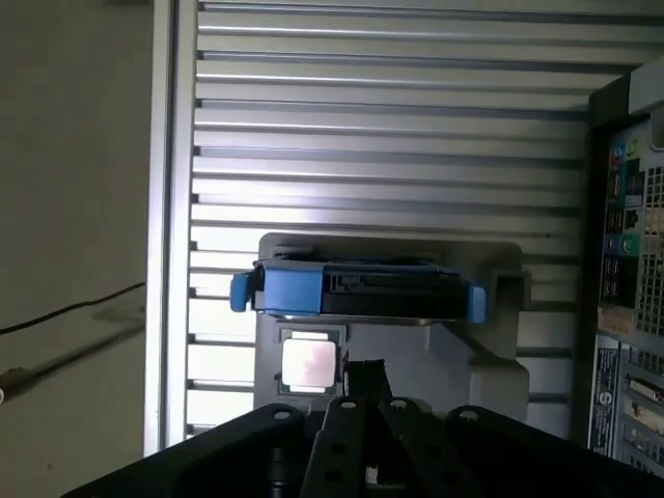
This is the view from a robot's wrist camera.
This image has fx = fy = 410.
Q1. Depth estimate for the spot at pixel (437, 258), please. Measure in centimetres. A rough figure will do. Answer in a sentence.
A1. From where the picture was taken, the spot at pixel (437, 258) is about 33 centimetres away.

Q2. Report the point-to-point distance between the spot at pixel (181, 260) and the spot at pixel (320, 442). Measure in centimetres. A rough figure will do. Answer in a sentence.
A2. The spot at pixel (320, 442) lies at a distance from the spot at pixel (181, 260) of about 29 centimetres.

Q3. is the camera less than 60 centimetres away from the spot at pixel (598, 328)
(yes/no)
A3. yes

